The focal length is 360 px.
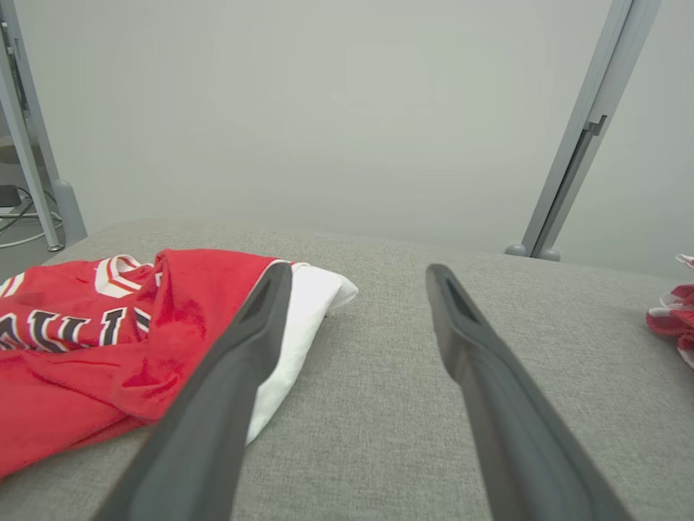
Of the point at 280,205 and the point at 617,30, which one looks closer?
the point at 617,30

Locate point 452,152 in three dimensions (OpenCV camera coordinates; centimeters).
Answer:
(18.8, -19.1, 61.5)

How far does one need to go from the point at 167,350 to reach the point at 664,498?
274mm

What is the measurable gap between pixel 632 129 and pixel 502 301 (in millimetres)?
489

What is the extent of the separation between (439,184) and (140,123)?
57.0 centimetres

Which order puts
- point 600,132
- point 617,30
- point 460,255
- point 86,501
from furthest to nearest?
point 600,132 > point 617,30 > point 460,255 > point 86,501

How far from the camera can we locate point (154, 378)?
0.176 metres

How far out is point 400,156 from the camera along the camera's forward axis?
0.633 metres

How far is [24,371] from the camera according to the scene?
191mm

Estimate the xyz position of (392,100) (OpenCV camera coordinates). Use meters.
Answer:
(0.077, -0.269, 0.585)

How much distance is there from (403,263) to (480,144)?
1.175ft

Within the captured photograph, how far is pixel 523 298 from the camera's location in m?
0.322

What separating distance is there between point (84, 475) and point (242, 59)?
0.601 m

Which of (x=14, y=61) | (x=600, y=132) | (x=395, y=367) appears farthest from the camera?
(x=14, y=61)

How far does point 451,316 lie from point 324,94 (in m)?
0.595

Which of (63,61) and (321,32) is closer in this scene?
(321,32)

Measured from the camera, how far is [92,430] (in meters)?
0.177

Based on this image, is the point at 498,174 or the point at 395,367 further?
the point at 498,174

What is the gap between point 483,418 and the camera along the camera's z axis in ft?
0.216

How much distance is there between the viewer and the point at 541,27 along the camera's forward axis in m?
0.499

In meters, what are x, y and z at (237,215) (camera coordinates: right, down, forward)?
(-0.224, -0.092, 0.741)

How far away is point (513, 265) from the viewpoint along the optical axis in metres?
0.387

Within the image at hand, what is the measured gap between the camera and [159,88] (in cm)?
63.0
